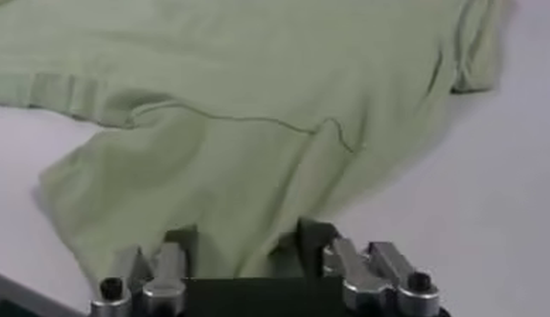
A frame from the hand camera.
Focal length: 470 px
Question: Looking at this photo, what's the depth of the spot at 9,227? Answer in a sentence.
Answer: Measured from the camera, the spot at 9,227 is 247 millimetres away.

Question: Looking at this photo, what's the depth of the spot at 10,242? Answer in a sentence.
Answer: Measured from the camera, the spot at 10,242 is 239 millimetres away.

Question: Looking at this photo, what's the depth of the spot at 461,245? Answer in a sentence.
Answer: Measured from the camera, the spot at 461,245 is 230 millimetres away.

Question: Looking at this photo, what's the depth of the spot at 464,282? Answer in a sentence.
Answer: Measured from the camera, the spot at 464,282 is 214 millimetres away.

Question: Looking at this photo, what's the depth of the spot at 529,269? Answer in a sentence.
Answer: Measured from the camera, the spot at 529,269 is 217 millimetres away.

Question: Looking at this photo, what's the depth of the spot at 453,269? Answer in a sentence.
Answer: Measured from the camera, the spot at 453,269 is 220 millimetres away.

